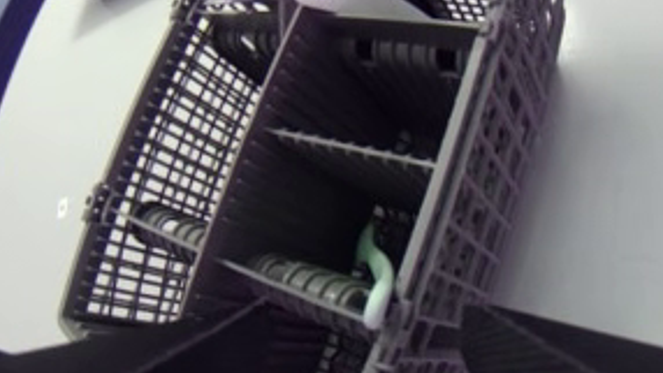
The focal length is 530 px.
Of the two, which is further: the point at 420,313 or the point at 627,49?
the point at 627,49

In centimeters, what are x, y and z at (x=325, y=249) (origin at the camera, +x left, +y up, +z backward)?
(0.3, -2.8, -23.7)

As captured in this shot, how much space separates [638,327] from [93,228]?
0.815 feet

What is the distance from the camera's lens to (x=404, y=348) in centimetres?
16.2

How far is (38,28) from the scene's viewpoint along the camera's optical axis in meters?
0.59

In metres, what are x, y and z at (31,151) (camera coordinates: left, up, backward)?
(0.323, 0.036, -0.498)

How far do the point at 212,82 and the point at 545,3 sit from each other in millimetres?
163

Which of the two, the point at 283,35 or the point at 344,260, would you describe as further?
the point at 344,260

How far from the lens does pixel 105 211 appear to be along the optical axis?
0.22 m

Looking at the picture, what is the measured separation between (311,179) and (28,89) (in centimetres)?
49.8

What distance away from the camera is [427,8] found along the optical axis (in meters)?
0.27

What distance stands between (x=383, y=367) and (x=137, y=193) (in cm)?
14.2

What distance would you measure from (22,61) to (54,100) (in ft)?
0.52

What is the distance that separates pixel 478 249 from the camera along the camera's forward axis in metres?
0.19

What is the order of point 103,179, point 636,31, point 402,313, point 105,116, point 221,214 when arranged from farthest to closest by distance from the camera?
point 105,116 → point 636,31 → point 103,179 → point 221,214 → point 402,313

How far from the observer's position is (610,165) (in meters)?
0.23

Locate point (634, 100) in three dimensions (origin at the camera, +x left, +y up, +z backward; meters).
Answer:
(-0.153, 0.044, -0.233)

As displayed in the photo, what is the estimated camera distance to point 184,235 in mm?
215

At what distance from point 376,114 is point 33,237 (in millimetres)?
378

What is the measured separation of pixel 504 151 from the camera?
188 millimetres

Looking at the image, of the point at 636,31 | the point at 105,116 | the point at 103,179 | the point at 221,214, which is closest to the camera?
the point at 221,214

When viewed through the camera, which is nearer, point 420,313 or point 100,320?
point 420,313

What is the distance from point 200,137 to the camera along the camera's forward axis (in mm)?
257
